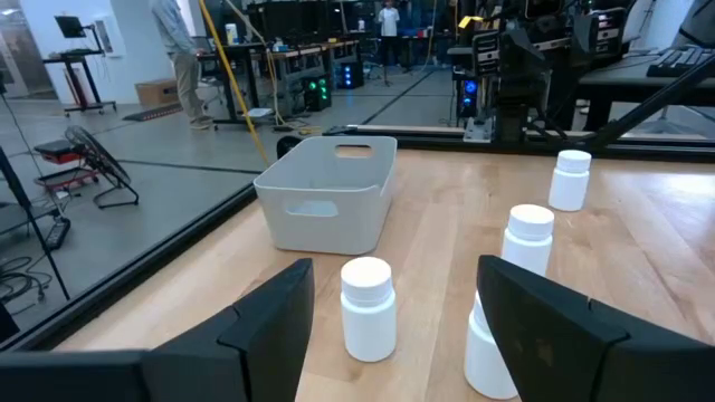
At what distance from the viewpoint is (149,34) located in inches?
194.06

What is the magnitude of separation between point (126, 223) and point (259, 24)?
9.943ft

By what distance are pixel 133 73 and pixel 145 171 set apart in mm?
2486

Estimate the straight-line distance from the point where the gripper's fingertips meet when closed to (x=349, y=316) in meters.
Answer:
0.158

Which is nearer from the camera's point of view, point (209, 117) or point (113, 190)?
point (113, 190)

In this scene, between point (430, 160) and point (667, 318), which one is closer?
point (667, 318)

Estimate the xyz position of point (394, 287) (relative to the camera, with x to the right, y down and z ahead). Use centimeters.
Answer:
(3.3, 7.9, 34.6)

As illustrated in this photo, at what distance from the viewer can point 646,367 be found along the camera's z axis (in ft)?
0.164

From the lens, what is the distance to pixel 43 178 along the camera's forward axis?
286.4 cm

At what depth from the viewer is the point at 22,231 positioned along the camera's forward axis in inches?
94.09

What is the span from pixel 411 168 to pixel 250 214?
284 mm

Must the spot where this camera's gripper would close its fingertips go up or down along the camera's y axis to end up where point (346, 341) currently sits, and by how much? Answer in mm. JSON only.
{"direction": "down", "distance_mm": 84}

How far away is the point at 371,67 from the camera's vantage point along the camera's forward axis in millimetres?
5788

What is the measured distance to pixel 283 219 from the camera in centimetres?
39.7

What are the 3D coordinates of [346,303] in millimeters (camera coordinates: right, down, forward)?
(-9, 69, 254)

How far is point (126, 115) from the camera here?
4979 millimetres

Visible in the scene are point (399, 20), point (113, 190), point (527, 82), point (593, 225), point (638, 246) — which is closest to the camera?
point (638, 246)

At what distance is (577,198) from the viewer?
17.64 inches

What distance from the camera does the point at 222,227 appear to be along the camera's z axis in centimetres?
47.0

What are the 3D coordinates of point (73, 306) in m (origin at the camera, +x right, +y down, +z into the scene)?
(-0.253, 0.090, 0.315)

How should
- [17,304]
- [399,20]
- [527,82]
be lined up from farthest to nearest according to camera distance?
[399,20] > [17,304] > [527,82]

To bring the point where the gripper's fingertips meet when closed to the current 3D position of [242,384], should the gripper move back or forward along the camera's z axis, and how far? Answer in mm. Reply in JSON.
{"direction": "back", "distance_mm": 51}

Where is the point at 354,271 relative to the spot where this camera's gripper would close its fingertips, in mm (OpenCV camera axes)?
(-14, 28, 147)

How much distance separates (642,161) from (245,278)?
647mm

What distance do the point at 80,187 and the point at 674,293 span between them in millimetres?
3832

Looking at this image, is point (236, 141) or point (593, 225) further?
point (236, 141)

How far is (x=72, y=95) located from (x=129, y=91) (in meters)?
0.734
